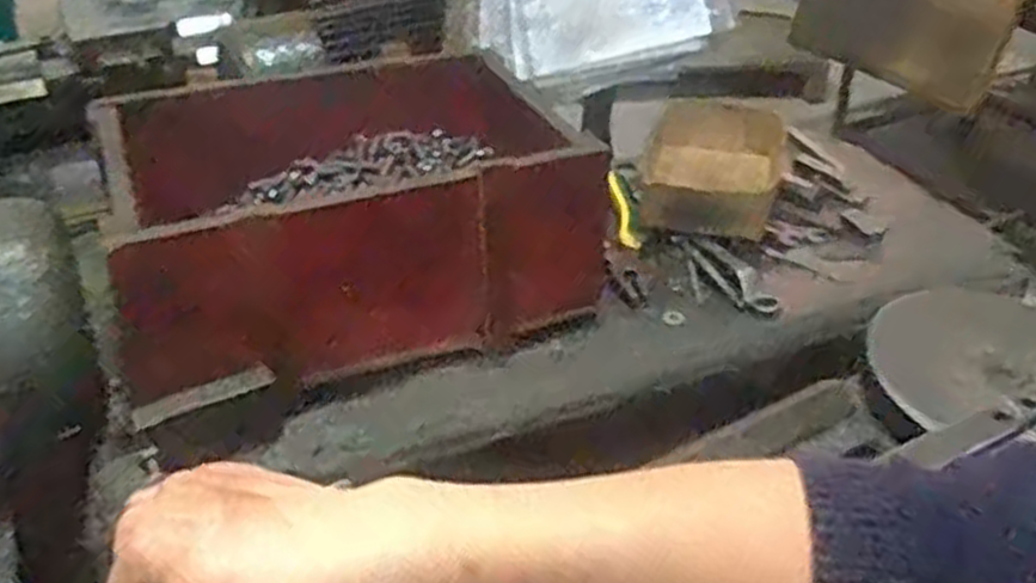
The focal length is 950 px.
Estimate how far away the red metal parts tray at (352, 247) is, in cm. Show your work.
Opposite edges: (108, 269), (609, 199)
Real span ≈ 43.6 cm
Span in the image = √((609 − 108)² + (269 − 199)²) = 506 px
Depth = focal length × real span / span in the image = 950 × 43.6 / 506 = 81.9 cm
